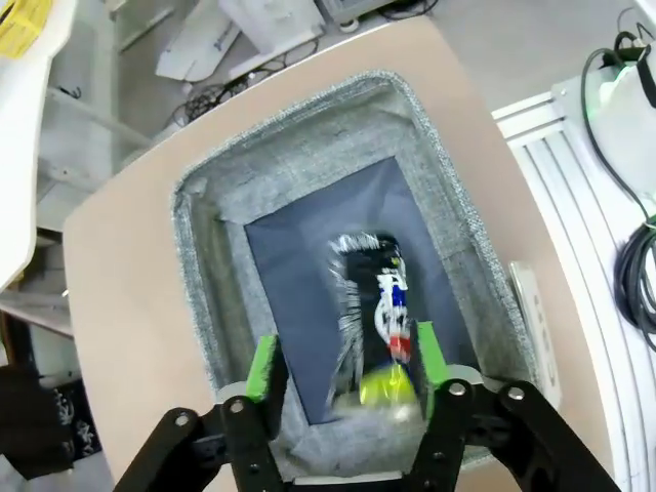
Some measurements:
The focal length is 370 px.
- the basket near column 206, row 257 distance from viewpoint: 0.32 meters
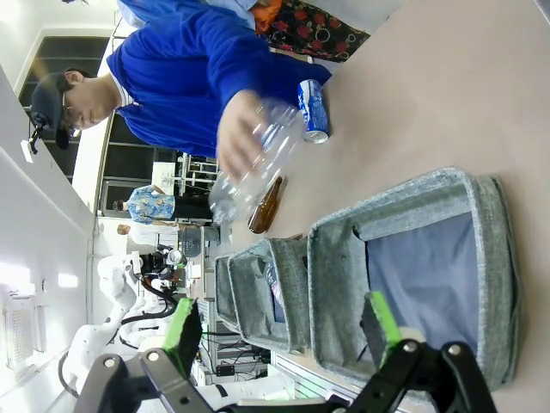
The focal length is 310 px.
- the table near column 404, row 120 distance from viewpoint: 0.40 meters
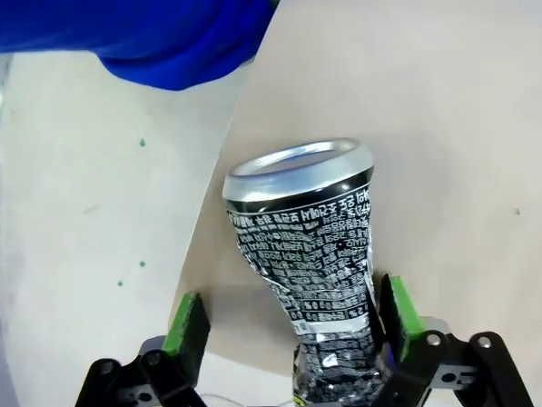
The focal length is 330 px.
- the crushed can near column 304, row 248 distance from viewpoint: 0.10 meters
